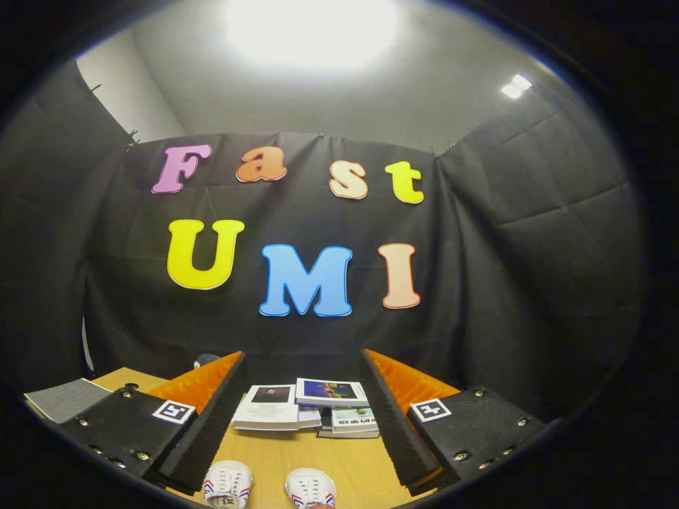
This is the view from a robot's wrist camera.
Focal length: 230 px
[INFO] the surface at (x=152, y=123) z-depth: 130 centimeters.
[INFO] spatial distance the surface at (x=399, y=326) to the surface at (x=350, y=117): 229 centimeters.
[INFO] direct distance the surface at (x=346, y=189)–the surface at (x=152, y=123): 209 centimeters.
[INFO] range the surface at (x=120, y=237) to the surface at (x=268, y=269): 78 centimeters.
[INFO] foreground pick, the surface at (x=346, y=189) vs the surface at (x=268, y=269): The surface at (x=268, y=269).
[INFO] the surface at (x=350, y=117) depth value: 205 centimeters.
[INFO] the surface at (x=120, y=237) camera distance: 73 centimeters.
